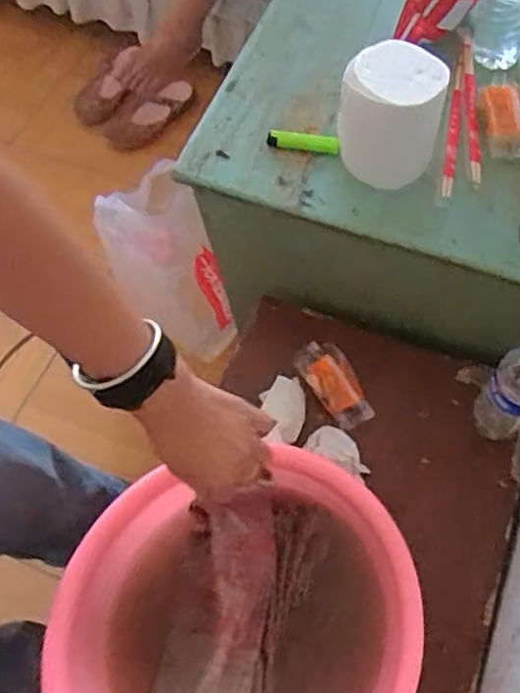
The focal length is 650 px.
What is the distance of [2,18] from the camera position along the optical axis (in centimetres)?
179.9

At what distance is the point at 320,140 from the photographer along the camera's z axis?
72.0cm

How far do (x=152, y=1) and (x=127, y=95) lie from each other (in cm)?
22.9

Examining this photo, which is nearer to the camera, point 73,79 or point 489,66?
point 489,66

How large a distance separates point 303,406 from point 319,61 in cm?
43.3

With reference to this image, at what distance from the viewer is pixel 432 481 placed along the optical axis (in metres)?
0.802

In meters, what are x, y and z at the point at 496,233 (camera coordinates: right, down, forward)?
(0.261, -0.125, 0.667)

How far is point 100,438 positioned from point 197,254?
1.375 feet

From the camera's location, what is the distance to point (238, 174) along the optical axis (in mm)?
720

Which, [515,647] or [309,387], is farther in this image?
[309,387]

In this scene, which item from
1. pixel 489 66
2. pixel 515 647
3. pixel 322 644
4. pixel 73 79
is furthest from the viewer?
pixel 73 79

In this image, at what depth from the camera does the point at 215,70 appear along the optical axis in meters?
1.623

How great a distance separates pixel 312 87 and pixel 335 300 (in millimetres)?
279

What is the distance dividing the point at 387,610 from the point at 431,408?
261mm

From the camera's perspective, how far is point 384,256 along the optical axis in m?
0.724

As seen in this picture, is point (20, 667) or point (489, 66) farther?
point (20, 667)

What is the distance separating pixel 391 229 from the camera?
0.683 meters

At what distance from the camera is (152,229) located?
117.7cm

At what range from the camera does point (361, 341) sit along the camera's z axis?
0.867m

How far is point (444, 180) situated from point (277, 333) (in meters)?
0.306

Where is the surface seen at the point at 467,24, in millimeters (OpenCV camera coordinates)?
(259, -402, 742)

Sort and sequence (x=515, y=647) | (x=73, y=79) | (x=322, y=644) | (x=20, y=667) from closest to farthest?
(x=515, y=647) → (x=322, y=644) → (x=20, y=667) → (x=73, y=79)

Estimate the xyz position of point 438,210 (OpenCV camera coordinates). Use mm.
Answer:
(201, -153, 688)
